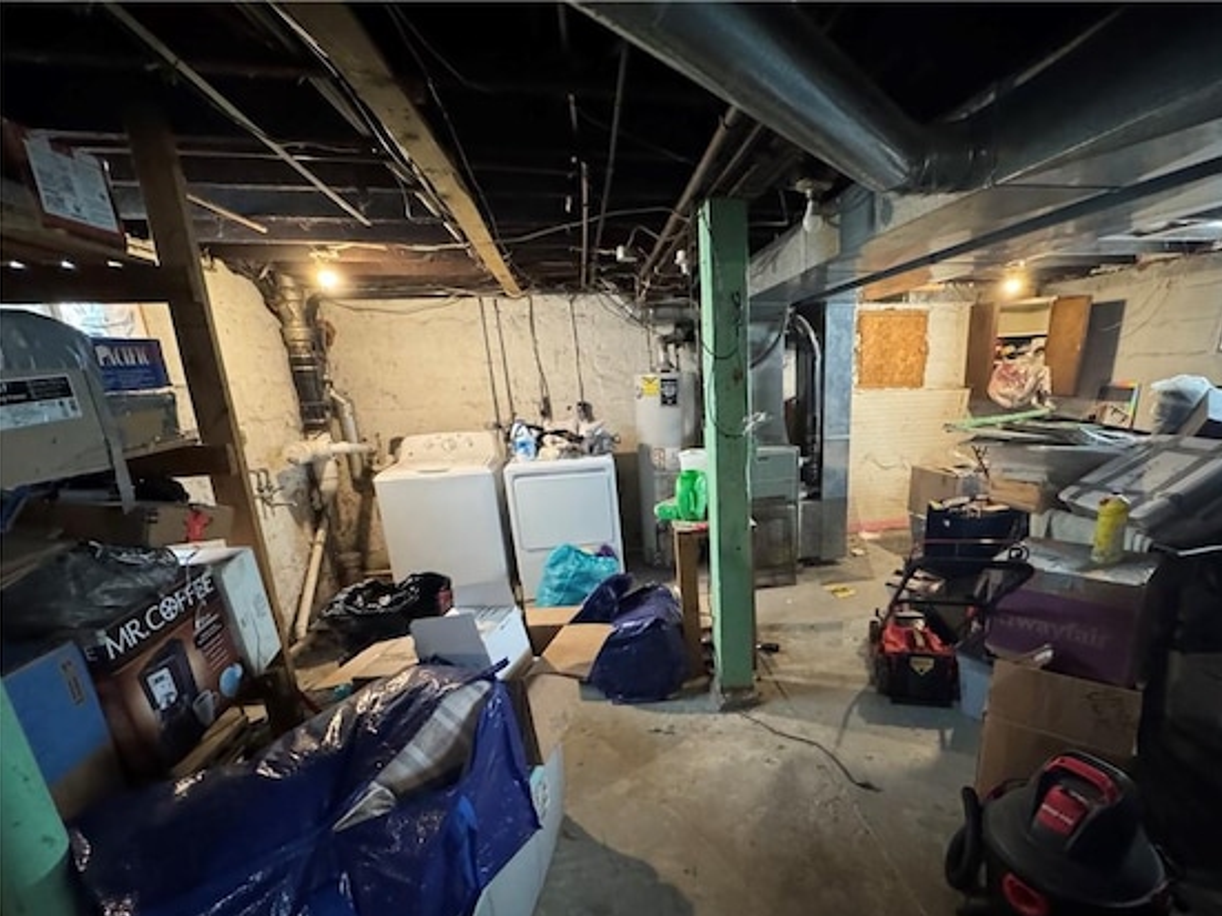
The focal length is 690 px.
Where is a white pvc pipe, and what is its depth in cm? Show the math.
Location: (311, 582)
Endpoints: (296, 642), (324, 515)
Span in the image = √((324 − 296)² + (642 − 515)²) = 130 px
Physical span ≈ 65.7 cm
Distance from the camera = focal length × physical span / span in the image = 690 × 65.7 / 130 = 348.7 cm
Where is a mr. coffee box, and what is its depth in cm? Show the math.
Location: (165, 673)
Endpoints: (129, 772), (202, 568)
Span in the image = √((202 − 129)² + (772 − 568)²) = 217 px
Physical span ≈ 37.3 cm
Distance from the camera = focal length × physical span / span in the image = 690 × 37.3 / 217 = 118.6 cm
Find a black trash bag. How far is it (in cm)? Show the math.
Location: (384, 608)
Endpoints: (329, 626), (449, 586)
Span in the image = √((449 − 329)² + (626 − 586)²) = 126 px
Physical span ≈ 48.6 cm
Distance from the camera = focal length × physical span / span in the image = 690 × 48.6 / 126 = 266.1 cm
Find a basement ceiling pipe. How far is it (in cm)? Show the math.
Location: (302, 351)
Endpoints: (282, 273), (320, 426)
Span in the image = √((320 − 282)² + (426 − 273)²) = 158 px
Physical span ≈ 79.5 cm
Distance from the camera = focal length × physical span / span in the image = 690 × 79.5 / 158 = 347.2 cm
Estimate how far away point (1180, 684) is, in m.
2.25
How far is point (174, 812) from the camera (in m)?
1.09
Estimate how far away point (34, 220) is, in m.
1.08
